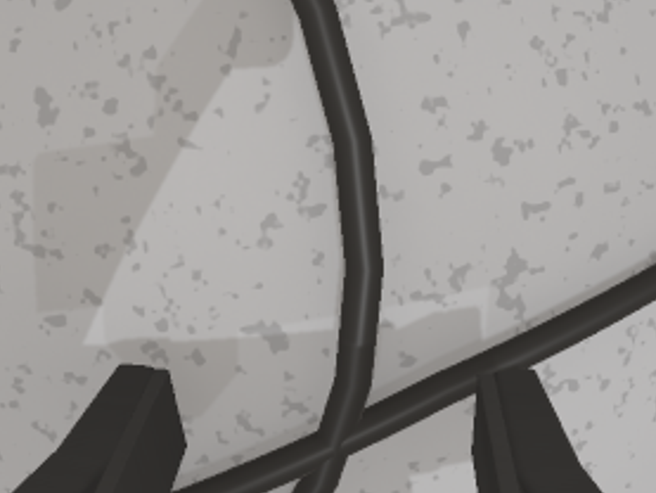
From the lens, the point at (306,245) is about 99 mm away.
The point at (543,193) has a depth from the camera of 102 mm.
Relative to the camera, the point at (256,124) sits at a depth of 95 mm.
